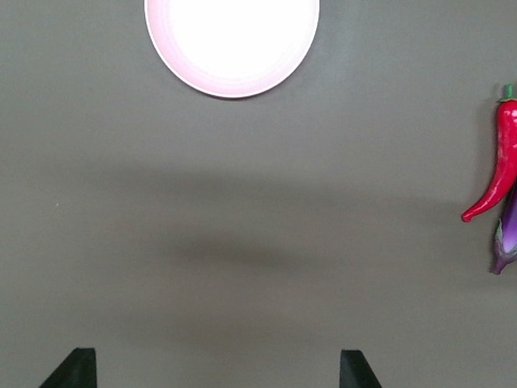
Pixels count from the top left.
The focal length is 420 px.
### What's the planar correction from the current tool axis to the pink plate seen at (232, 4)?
left by 6 millimetres, then up by 262 millimetres

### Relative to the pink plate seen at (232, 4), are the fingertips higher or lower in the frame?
lower

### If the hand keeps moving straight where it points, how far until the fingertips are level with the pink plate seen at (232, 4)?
roughly 338 millimetres

